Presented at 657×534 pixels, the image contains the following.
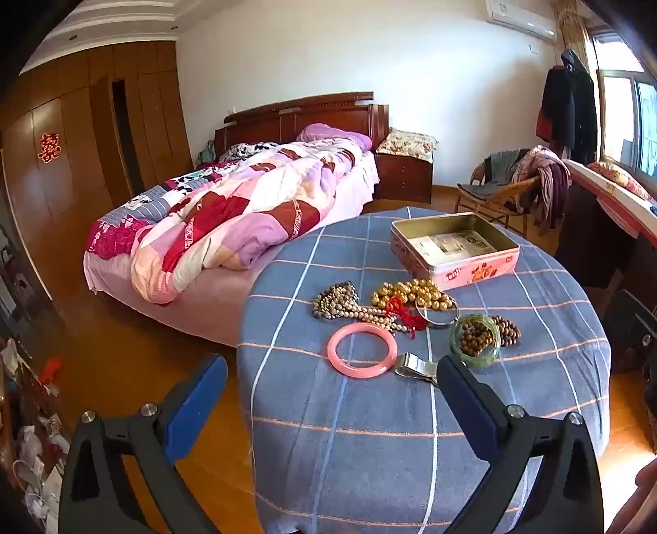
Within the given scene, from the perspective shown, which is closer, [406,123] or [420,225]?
[420,225]

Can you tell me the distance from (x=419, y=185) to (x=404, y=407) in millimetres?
2216

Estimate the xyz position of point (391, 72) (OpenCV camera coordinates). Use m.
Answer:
(0.578, -2.005, 1.735)

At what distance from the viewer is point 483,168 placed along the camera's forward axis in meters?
1.30

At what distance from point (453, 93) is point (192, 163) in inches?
133.28

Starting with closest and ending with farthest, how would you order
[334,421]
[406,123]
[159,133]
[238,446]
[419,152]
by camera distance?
[334,421] → [238,446] → [419,152] → [406,123] → [159,133]

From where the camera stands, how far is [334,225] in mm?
505

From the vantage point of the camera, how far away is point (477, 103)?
164.1 centimetres

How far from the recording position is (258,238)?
671 millimetres

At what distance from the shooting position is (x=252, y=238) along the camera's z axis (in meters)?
0.67

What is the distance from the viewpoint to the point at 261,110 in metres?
2.21

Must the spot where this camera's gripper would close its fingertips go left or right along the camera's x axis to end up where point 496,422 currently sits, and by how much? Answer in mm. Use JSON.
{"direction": "right", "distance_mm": 51}

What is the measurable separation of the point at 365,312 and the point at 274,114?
105.45 inches

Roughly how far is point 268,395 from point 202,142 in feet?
11.89

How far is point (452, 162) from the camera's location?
2.12m

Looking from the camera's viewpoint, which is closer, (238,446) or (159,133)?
(238,446)

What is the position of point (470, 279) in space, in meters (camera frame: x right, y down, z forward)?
(0.209, -0.005, 0.341)

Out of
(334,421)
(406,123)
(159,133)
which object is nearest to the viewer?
(334,421)

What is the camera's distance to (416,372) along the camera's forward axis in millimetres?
230

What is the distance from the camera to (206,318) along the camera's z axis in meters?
0.81

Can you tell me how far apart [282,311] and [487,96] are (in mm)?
2685

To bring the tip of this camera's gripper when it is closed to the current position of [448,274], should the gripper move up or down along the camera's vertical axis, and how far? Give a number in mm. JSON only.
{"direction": "up", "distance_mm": 48}

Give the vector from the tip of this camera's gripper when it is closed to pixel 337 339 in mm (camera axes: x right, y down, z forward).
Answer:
(8, 29, 154)

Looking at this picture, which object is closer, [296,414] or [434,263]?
[296,414]

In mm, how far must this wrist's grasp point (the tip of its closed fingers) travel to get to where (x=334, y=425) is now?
113

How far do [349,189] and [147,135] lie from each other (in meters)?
2.77

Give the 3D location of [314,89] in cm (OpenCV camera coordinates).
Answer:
(-17.4, -199.6, 203.7)
